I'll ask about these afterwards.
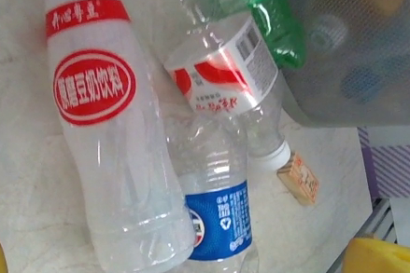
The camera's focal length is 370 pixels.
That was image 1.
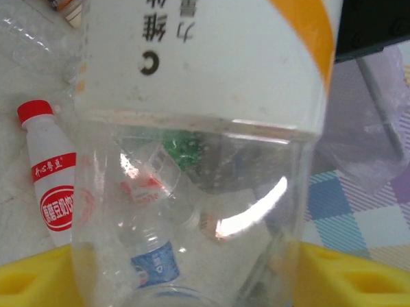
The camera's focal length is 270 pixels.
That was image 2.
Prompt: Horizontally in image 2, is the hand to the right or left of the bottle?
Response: right

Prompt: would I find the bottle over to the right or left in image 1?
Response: left

